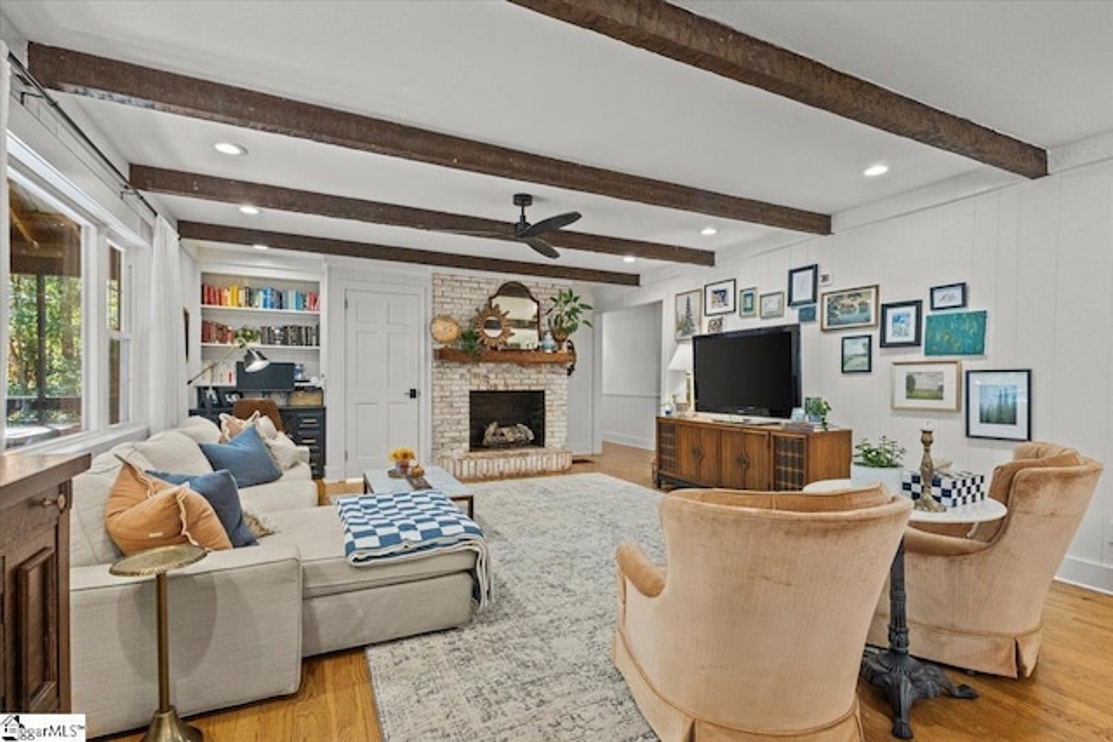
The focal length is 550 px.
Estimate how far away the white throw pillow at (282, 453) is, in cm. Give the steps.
Edge pixels: (277, 436), (293, 467)
Physical size ≈ 27.2 cm
Apparent size = √((293 - 277)² + (467 - 436)²) = 35 px
Distance from the camera = focal length × physical size / apparent size = 550 × 27.2 / 35 = 427.4 cm
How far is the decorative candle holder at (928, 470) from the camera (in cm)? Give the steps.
Edge pixels: (922, 428), (933, 512)
Physical size ≈ 31.0 cm
Apparent size = √((933 - 922)² + (512 - 428)²) = 85 px
Distance from the camera = focal length × physical size / apparent size = 550 × 31.0 / 85 = 200.6 cm
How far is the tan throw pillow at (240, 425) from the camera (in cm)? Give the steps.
Edge pixels: (219, 420), (260, 415)
Physical size ≈ 31.2 cm
Apparent size = √((260 - 219)² + (420 - 415)²) = 41 px
Distance from the camera = focal length × physical size / apparent size = 550 × 31.2 / 41 = 418.5 cm
